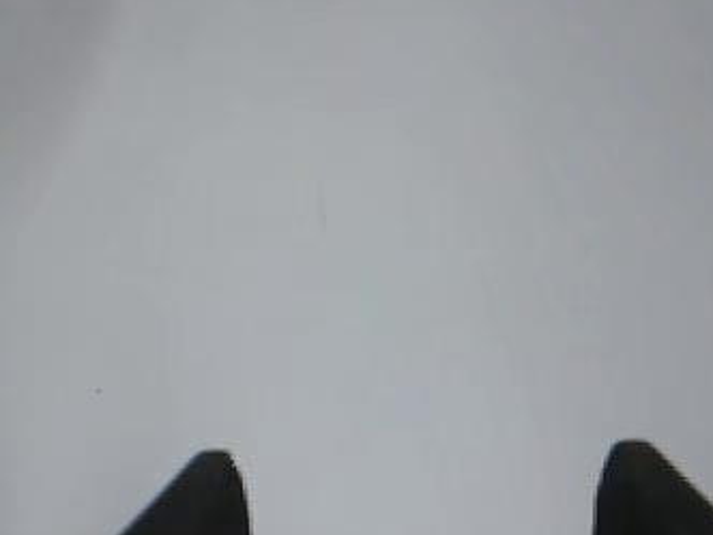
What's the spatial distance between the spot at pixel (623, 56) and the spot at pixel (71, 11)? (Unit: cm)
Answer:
around 25.7 centimeters
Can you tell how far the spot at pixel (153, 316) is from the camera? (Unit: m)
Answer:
around 0.405 meters
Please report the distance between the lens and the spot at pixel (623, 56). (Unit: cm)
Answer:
around 47.2 centimeters
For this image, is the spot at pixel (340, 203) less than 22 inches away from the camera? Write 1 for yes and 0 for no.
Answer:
1
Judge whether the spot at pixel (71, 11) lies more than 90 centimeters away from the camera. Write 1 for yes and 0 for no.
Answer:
0
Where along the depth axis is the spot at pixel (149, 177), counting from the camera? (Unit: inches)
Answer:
around 17.6 inches
